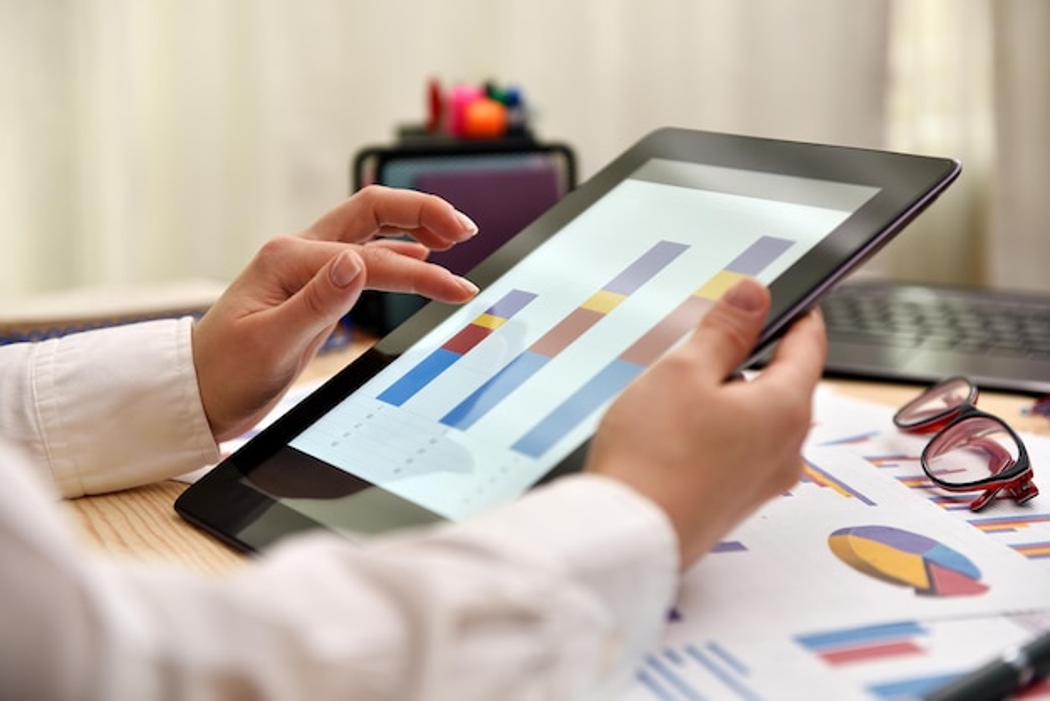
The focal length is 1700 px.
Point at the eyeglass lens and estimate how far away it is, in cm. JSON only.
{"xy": [972, 451], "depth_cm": 77.0}
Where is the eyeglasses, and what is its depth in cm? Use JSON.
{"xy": [968, 445], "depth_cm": 76.7}
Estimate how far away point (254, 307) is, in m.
0.756
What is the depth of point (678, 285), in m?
0.689
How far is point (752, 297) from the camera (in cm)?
61.5
